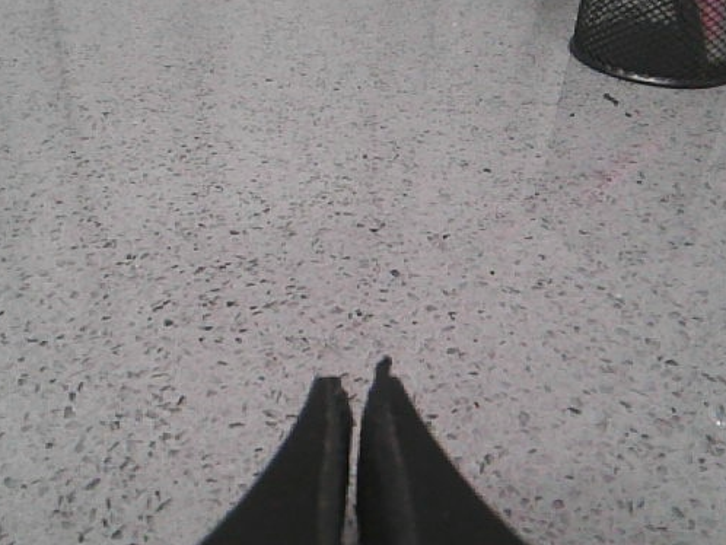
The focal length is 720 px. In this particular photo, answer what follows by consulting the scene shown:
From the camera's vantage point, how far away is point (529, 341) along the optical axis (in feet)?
0.64

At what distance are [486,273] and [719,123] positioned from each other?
0.15 meters

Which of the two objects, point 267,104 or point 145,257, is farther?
point 267,104

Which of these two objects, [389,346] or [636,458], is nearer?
[636,458]

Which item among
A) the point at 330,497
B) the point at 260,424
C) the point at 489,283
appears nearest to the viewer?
the point at 330,497

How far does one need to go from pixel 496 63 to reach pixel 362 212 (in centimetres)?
14.7

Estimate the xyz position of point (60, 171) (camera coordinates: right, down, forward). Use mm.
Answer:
(-108, -36, 256)

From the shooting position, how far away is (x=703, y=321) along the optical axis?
20.3 centimetres

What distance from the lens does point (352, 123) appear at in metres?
0.29

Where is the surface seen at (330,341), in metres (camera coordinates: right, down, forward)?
(-0.009, 0.018, 0.192)

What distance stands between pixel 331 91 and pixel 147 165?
0.10 metres

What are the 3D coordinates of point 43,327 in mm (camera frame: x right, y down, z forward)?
(-85, 14, 193)

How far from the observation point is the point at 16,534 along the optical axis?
0.15m

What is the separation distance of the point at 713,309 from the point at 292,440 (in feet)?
0.52

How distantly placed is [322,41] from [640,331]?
0.763 feet

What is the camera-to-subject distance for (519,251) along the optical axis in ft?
0.74

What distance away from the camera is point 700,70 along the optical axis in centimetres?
31.8

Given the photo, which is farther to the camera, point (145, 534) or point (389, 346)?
point (389, 346)

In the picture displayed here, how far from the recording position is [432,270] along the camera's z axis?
217 mm

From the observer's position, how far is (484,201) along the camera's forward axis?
248mm

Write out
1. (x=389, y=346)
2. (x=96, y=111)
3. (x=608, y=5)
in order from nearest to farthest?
1. (x=389, y=346)
2. (x=96, y=111)
3. (x=608, y=5)

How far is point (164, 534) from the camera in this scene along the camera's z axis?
14.8cm

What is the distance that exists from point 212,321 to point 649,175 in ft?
0.55
